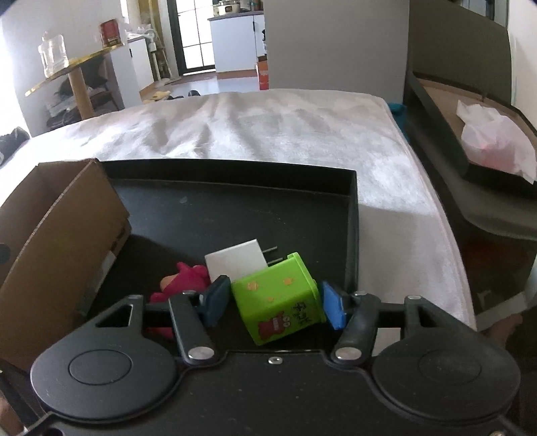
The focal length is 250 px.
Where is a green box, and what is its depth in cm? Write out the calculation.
Location: (275, 315)
Edge pixels: (239, 313), (317, 284)
Apparent size = sqrt((317 - 239)^2 + (313 - 284)^2) = 83 px
Real size ≈ 4.4 cm
Distance = focal length * real size / apparent size = 250 * 4.4 / 83 = 13.3 cm
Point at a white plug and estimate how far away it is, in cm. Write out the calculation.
Location: (235, 260)
Edge pixels: (208, 272), (262, 254)
Apparent size = sqrt((262 - 208)^2 + (272 - 254)^2) = 57 px
Real size ≈ 4.5 cm
Distance = focal length * real size / apparent size = 250 * 4.5 / 57 = 19.7 cm
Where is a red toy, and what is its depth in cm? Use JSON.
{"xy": [188, 278], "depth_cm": 17.4}
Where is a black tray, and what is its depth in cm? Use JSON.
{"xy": [235, 208], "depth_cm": 26.4}
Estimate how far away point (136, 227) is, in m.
0.26
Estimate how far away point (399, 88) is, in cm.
127.4
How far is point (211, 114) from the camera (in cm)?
49.6
